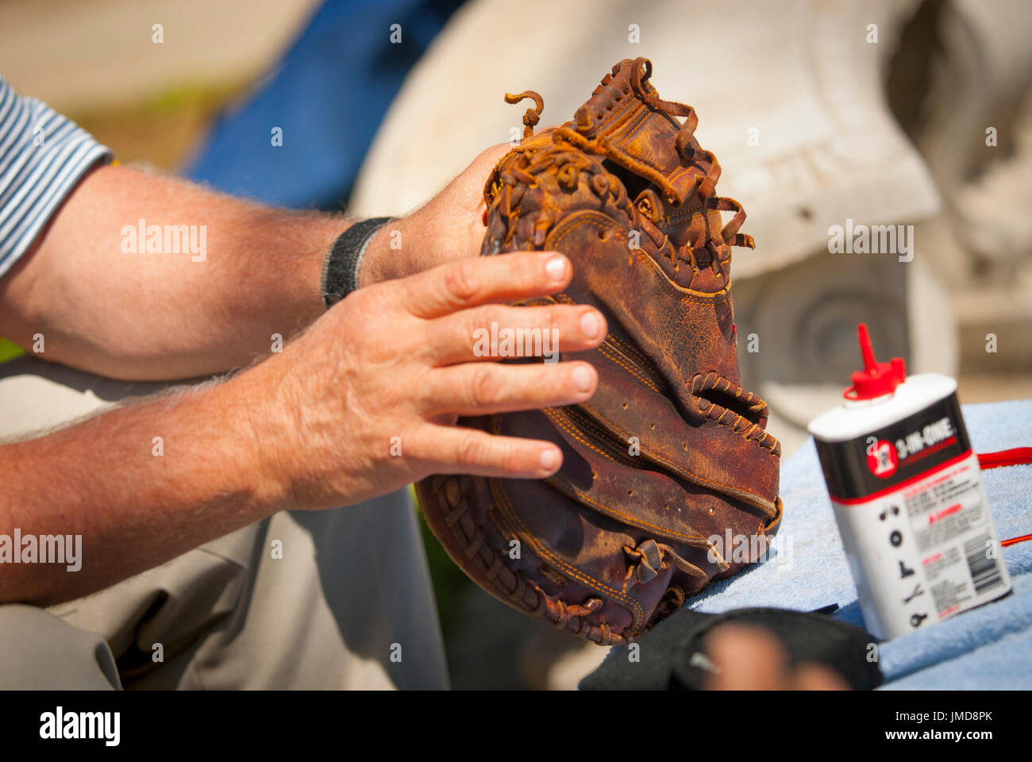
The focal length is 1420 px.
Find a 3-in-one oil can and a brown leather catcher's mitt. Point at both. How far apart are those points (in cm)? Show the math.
3-in-one oil can: at (908, 497), depth ~ 64.5 cm
Brown leather catcher's mitt: at (648, 380), depth ~ 75.5 cm
Gap in the image plane ~ 12.0 cm
Depth gap = 75.5 - 64.5 = 11.0 cm
Straight-line distance = sqrt(gap in the image plane**2 + depth gap**2) = sqrt(12.0**2 + 11.0**2) = 16.3 cm
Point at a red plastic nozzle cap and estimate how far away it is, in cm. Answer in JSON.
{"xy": [874, 371], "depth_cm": 65.5}
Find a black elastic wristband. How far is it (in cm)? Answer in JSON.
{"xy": [347, 259], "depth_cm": 93.1}
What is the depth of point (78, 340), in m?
0.947
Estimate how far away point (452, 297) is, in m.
0.673
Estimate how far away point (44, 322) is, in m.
0.952
